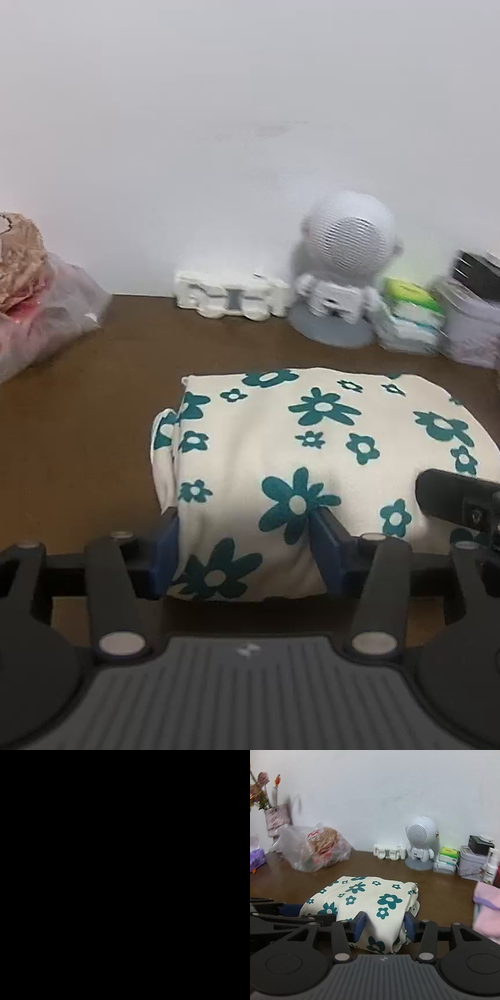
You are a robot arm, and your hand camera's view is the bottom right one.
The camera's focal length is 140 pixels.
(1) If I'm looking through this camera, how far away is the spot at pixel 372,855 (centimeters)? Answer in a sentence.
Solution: The distance between the lens and the spot at pixel 372,855 is 43.5 centimeters.
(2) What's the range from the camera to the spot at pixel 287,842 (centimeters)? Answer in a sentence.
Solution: The distance between the lens and the spot at pixel 287,842 is 40.6 centimeters.
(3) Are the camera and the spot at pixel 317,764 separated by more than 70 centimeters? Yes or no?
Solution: no
